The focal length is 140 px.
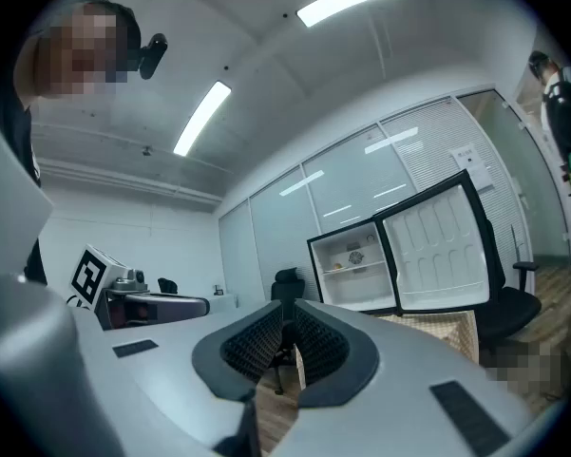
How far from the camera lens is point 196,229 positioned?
9.065 feet

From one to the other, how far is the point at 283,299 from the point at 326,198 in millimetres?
1295

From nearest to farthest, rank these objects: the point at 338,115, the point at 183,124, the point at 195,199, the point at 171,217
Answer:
1. the point at 338,115
2. the point at 183,124
3. the point at 171,217
4. the point at 195,199

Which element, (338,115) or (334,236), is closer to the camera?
(334,236)

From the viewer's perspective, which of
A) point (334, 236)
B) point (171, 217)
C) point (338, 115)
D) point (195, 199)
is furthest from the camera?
point (195, 199)

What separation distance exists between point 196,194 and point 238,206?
3.152ft

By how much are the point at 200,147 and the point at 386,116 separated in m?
3.13

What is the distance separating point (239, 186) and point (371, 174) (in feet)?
7.44

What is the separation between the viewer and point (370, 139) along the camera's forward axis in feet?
4.42

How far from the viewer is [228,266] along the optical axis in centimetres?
272.7

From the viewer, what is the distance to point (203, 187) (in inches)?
116.21

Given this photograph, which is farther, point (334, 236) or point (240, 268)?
point (240, 268)

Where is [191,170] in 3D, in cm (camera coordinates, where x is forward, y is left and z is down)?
(277.4, 210.0, -130.0)

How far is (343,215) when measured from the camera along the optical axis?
1.48 m

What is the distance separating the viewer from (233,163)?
295.3 centimetres

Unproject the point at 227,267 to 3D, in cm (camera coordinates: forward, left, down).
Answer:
(274.9, 117.7, 78.7)

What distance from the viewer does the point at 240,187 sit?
2676mm

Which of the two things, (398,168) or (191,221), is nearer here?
(398,168)

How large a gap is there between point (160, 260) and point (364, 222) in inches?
120.27

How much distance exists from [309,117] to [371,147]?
3.659 ft

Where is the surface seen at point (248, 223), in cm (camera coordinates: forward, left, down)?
(243.5, 63.8, -8.3)

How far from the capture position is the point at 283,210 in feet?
6.54

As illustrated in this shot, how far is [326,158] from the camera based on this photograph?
65.45 inches
